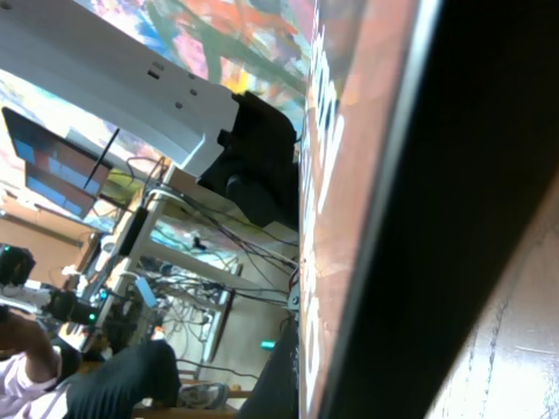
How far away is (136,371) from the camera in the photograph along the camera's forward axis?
1.074 metres

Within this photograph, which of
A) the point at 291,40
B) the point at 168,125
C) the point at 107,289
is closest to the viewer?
the point at 168,125

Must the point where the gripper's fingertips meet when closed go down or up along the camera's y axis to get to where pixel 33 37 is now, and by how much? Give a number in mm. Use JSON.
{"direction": "up", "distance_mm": 141}

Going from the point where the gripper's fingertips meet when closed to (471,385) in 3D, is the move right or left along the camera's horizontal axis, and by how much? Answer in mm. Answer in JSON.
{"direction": "right", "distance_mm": 112}

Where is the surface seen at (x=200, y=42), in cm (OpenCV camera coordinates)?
(-21.6, -46.6, 106.4)

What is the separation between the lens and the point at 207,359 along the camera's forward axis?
242.9 centimetres

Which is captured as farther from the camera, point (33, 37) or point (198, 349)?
point (198, 349)

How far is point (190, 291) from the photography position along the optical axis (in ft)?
8.306

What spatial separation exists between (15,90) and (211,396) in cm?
150.5

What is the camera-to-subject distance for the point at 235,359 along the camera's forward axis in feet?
7.413

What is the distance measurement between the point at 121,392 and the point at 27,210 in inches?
119.95

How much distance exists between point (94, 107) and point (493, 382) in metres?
0.317

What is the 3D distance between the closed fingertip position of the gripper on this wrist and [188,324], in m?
2.980

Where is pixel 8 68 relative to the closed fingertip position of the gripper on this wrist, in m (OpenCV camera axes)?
(-0.182, -0.126, 0.162)

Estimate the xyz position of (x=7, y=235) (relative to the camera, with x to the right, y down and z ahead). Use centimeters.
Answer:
(-247.7, 23.9, 362.2)

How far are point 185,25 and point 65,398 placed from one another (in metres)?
1.065

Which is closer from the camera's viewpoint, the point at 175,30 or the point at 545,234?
the point at 545,234

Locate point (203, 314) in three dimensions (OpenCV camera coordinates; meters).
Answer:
(-0.523, 0.731, 2.670)

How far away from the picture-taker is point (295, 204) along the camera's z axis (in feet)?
1.113

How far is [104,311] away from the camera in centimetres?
131.4

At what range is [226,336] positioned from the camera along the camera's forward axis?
8.103ft

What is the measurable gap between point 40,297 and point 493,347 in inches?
52.86

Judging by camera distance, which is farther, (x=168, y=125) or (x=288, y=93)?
(x=288, y=93)

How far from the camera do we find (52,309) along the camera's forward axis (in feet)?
4.111

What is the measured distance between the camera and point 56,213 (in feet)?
11.324

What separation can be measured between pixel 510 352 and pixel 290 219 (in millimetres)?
195

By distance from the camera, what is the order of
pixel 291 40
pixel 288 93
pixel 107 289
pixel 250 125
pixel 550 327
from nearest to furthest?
pixel 550 327 → pixel 250 125 → pixel 291 40 → pixel 288 93 → pixel 107 289
